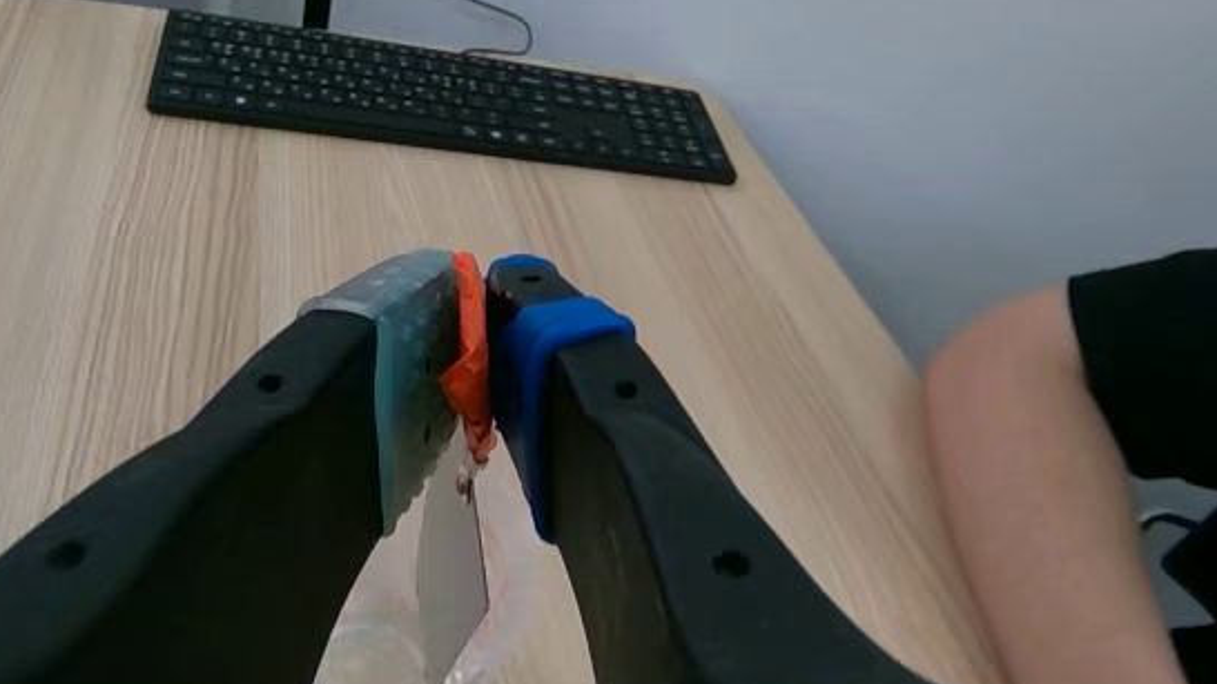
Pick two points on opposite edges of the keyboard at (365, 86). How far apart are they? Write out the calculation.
Real span ≈ 41.6 cm
Opposite edges: (154, 60), (718, 132)
Span in the image = √((718 - 154)² + (132 - 60)²) = 569 px
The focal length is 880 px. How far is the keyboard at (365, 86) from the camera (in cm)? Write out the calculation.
Distance from the camera = focal length × real span / span in the image = 880 × 41.6 / 569 = 64.3 cm
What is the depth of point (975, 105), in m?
0.705
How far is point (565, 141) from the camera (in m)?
0.632
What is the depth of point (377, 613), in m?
0.331
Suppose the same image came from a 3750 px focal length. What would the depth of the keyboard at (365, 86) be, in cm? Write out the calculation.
Distance from the camera = focal length × real span / span in the image = 3750 × 41.6 / 569 = 274.2 cm
